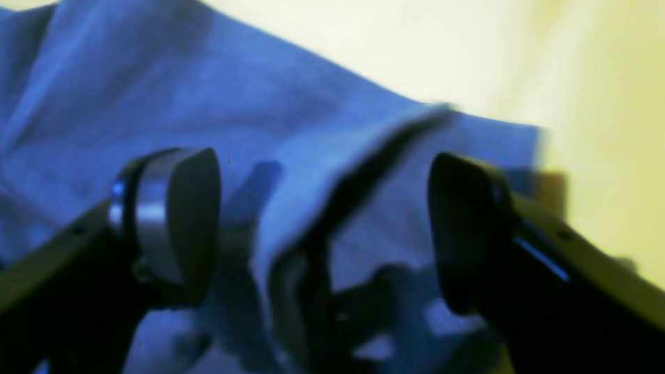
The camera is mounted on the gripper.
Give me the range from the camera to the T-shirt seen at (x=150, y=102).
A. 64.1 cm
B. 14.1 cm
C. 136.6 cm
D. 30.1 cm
B.

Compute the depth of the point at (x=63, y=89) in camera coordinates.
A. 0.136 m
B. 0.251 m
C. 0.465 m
A.

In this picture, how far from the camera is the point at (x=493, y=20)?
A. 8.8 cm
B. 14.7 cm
B.

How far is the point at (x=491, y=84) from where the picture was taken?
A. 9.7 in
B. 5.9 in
B.

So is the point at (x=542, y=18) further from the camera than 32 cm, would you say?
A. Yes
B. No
B.

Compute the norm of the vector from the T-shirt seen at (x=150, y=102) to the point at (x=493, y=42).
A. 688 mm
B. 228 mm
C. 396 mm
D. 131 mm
D.

